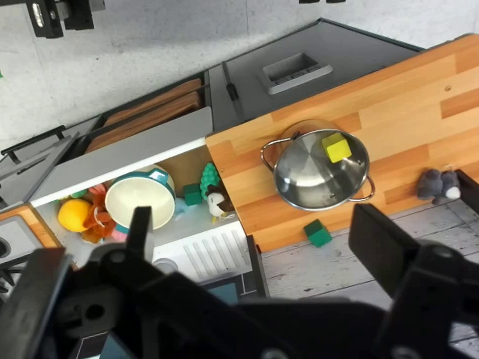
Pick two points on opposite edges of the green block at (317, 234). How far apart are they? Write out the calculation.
Actual size ≈ 4.2 cm
Opposite edges: (310, 223), (324, 244)
Apparent size = √((324 − 310)² + (244 − 223)²) = 25 px
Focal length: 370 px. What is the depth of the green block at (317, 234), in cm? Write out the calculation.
Distance = focal length × actual size ÷ apparent size = 370 × 4.2 ÷ 25 = 62.2 cm
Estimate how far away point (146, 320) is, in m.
0.093
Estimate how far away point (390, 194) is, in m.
0.615
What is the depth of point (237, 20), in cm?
102.7
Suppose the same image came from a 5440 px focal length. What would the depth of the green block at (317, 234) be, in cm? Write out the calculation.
Distance = focal length × actual size ÷ apparent size = 5440 × 4.2 ÷ 25 = 913.9 cm
